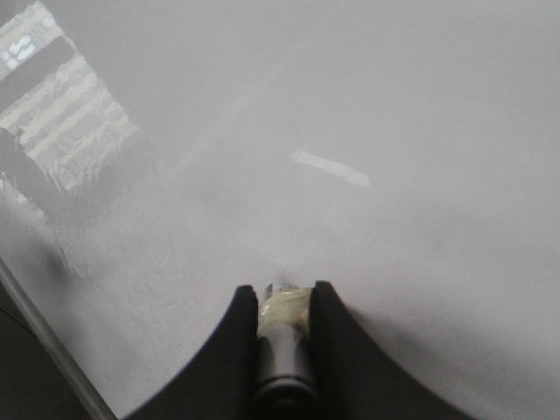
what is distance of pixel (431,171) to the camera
17.4cm.
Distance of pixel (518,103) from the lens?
15.6cm.
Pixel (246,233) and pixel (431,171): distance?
10.4cm.
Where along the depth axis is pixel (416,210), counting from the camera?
17.9cm.
